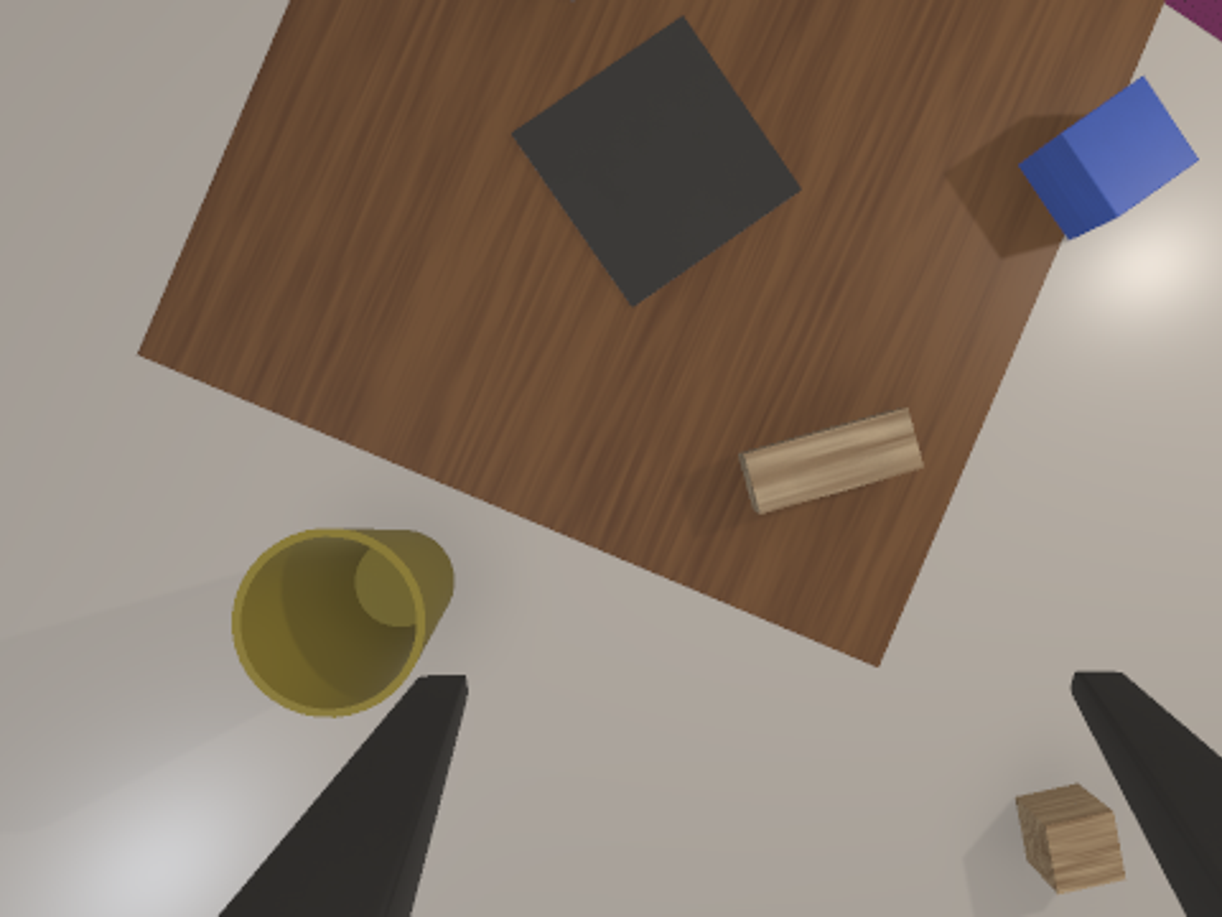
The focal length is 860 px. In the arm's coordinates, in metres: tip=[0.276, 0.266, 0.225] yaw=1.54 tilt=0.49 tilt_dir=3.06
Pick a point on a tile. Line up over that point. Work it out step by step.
Tile: pixel (658, 161)
Spot straight below the gripper: (687, 524)
Gap right in the image ~ -0.014 m
Gap up in the image ~ 0.162 m
Image right, in the arm's axes = (cos(yaw), sin(yaw)) = (cos(1.54), sin(1.54)) = (0.031, 1.000)
Image up, in the arm's axes = (-sin(yaw), cos(yaw)) = (-1.000, 0.031)
Move = gap right * image right + gap up * image up = -0.014 * (0.031, 1.000) + 0.162 * (-1.000, 0.031) = (-0.162, -0.009) m
New position = tip + move = (0.276, 0.266) + (-0.162, -0.009) = (0.114, 0.257) m
Length of the move = sqrt((-0.162)**2 + (-0.009)**2) = 0.162 m
Lined up before the move (within 0.02 m)? 0.162 >= 0.02, so no
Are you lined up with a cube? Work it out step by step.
Cube: pixel (1070, 839)
Spot straight below the gripper: (687, 524)
Gap right in the image ~ 0.163 m
Gap up in the image ~ -0.133 m
Image right, in the arm's axes = (cos(yaw), sin(yaw)) = (cos(1.54), sin(1.54)) = (0.031, 1.000)
Image up, in the arm's axes = (-sin(yaw), cos(yaw)) = (-1.000, 0.031)
Move = gap right * image right + gap up * image up = 0.163 * (0.031, 1.000) + (-0.133) * (-1.000, 0.031) = (0.138, 0.159) m
New position = tip + move = (0.276, 0.266) + (0.138, 0.159) = (0.414, 0.425) m
Length of the move = sqrt(0.138**2 + 0.159**2) = 0.211 m
Lined up (within 0.02 m)? 0.211 >= 0.02, so no
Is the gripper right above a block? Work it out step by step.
Block: pixel (831, 459)
Spot straight below the gripper: (687, 524)
Gap right in the image ~ 0.060 m
Gap up in the image ~ 0.030 m
Image right, in the arm's axes = (cos(yaw), sin(yaw)) = (cos(1.54), sin(1.54)) = (0.031, 1.000)
Image up, in the arm's axes = (-sin(yaw), cos(yaw)) = (-1.000, 0.031)
Move = gap right * image right + gap up * image up = 0.060 * (0.031, 1.000) + 0.030 * (-1.000, 0.031) = (-0.028, 0.061) m
New position = tip + move = (0.276, 0.266) + (-0.028, 0.061) = (0.248, 0.327) m
Length of the move = sqrt((-0.028)**2 + 0.061**2) = 0.067 m
Lined up (within 0.02 m)? 0.067 >= 0.02, so no
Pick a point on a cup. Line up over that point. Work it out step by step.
Cup: pixel (339, 617)
Spot straight below the gripper: (687, 524)
Gap right in the image ~ -0.146 m
Gap up in the image ~ -0.037 m
Image right, in the arm's axes = (cos(yaw), sin(yaw)) = (cos(1.54), sin(1.54)) = (0.031, 1.000)
Image up, in the arm's axes = (-sin(yaw), cos(yaw)) = (-1.000, 0.031)
Move = gap right * image right + gap up * image up = -0.146 * (0.031, 1.000) + (-0.037) * (-1.000, 0.031) = (0.032, -0.147) m
New position = tip + move = (0.276, 0.266) + (0.032, -0.147) = (0.308, 0.119) m
Length of the move = sqrt(0.032**2 + (-0.147)**2) = 0.150 m
Lined up before the move (within 0.02 m)? 0.150 >= 0.02, so no
